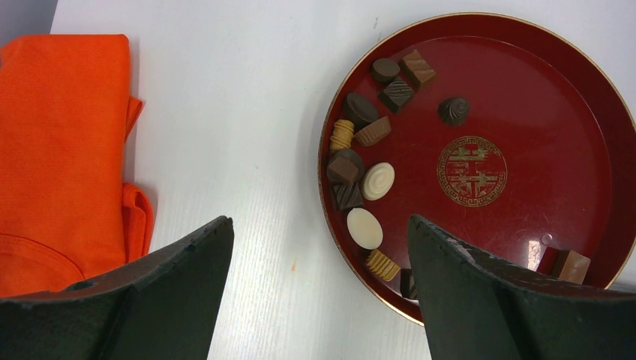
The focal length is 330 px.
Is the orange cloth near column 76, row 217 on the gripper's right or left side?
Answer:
left
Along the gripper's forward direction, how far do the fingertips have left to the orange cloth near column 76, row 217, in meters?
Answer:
0.079 m
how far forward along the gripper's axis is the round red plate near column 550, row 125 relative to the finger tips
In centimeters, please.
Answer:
16.6 cm
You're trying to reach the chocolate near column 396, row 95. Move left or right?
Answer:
right
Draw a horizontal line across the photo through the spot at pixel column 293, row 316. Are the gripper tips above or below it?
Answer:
above
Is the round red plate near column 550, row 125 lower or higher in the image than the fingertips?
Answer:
higher
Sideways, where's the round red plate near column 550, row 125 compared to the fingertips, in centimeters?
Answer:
right by 23.2 cm
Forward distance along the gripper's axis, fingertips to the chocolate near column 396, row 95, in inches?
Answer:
7.0 in
